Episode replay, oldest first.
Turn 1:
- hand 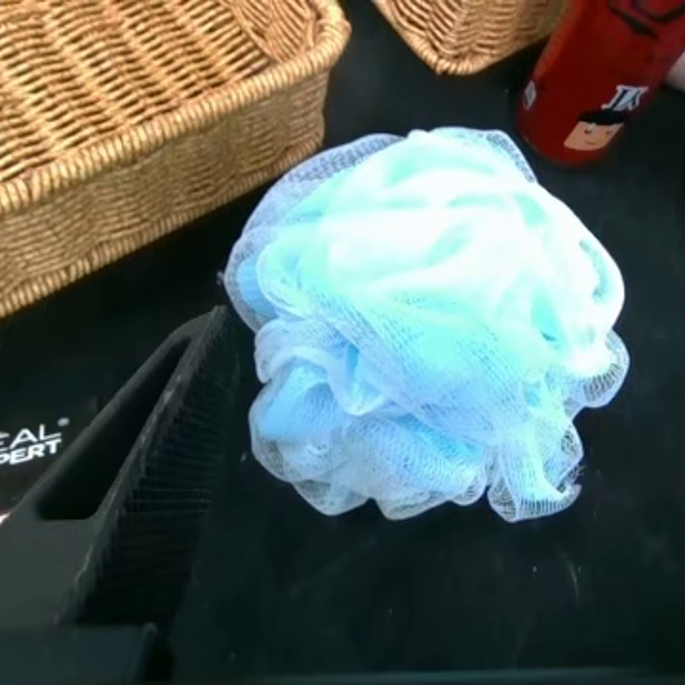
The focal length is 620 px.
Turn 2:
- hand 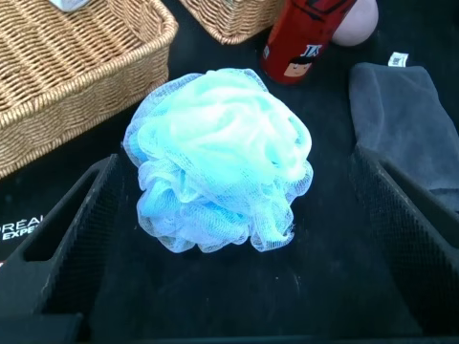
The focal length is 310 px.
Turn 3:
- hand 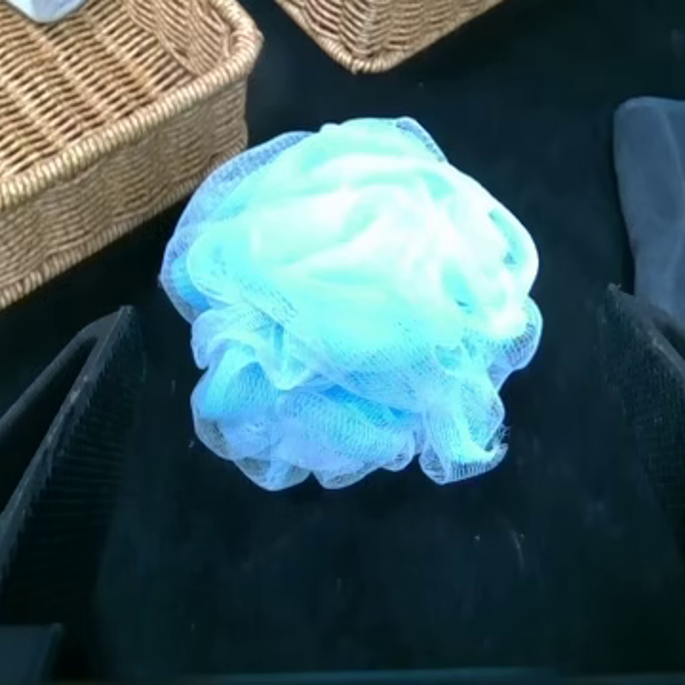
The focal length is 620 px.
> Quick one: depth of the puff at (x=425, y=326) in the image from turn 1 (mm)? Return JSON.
{"estimate_mm": 176}
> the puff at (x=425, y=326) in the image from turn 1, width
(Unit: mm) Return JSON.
{"estimate_mm": 124}
